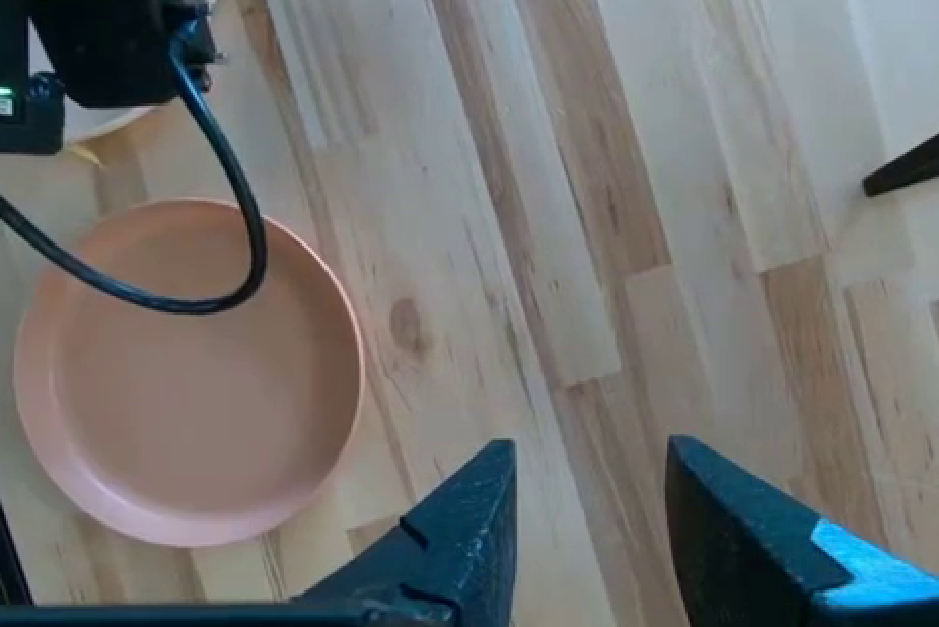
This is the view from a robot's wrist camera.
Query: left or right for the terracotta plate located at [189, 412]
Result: Left.
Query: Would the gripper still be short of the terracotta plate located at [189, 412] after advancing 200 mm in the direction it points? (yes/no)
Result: Yes.
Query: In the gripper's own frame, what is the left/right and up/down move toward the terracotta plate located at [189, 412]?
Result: 205 mm to the left, then 104 mm down.
